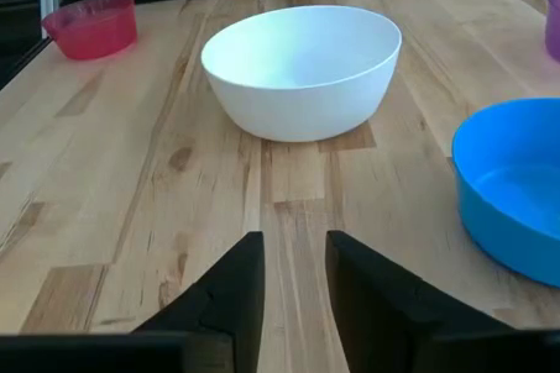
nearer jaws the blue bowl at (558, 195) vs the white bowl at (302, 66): The blue bowl
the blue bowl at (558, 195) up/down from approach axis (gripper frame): Down by 1.6 inches
